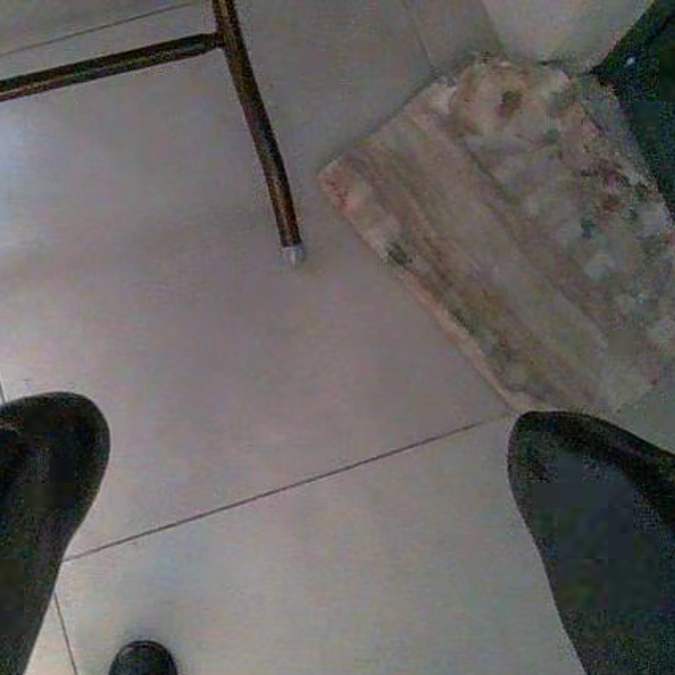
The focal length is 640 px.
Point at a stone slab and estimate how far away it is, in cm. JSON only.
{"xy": [524, 272], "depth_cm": 67.6}
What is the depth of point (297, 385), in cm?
64.9
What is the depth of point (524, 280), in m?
0.674
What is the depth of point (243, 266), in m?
0.668
